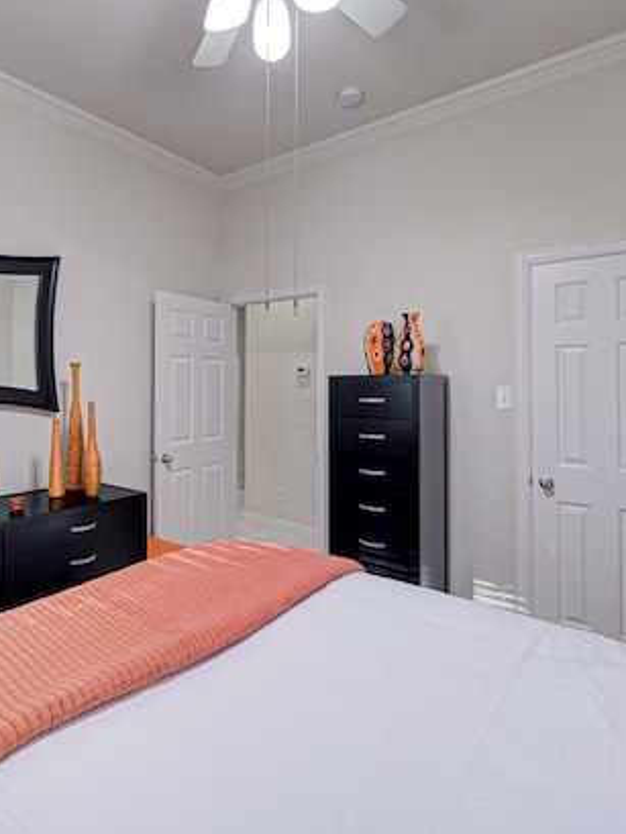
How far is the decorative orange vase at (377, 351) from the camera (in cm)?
302.5
